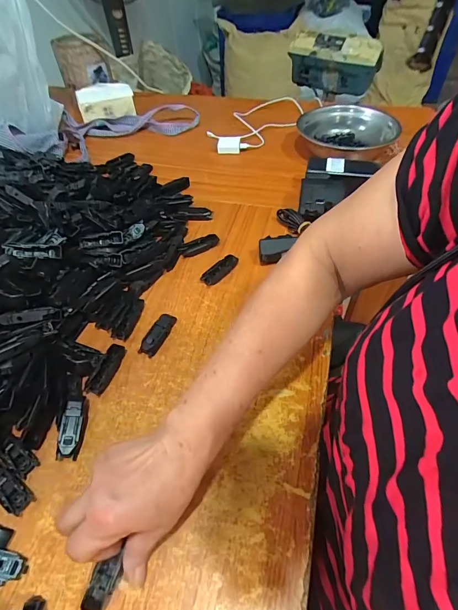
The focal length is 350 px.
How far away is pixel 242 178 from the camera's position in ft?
2.272

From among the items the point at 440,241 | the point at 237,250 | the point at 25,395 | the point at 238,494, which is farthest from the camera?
the point at 237,250

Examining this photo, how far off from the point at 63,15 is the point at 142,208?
1258 millimetres

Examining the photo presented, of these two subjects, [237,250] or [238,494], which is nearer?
[238,494]

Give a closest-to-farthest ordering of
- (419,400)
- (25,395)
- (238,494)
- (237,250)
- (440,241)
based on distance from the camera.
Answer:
(419,400)
(440,241)
(238,494)
(25,395)
(237,250)

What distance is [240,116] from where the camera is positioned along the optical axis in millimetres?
871

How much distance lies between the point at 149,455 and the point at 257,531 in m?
0.130

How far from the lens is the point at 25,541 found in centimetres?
32.4

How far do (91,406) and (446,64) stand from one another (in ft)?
8.951

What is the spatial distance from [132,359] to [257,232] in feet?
0.985

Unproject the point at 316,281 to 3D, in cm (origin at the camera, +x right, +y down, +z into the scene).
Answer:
(7.9, -2.1, 31.7)

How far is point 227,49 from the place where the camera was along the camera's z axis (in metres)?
1.552

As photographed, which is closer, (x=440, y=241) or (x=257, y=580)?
(x=440, y=241)

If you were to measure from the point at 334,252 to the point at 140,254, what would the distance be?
1.017 feet

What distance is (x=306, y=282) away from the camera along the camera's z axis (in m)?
0.315

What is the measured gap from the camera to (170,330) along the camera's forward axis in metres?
0.464

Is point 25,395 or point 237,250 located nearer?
point 25,395

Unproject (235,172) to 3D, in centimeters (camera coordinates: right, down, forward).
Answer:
(1.3, -27.2, 71.4)

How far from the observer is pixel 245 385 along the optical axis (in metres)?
0.308

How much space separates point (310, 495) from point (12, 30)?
0.934 meters

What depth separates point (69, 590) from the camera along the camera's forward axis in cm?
30.1

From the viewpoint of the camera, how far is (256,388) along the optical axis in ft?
1.022

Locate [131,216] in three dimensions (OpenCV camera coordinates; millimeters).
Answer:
(-159, -144, 568)
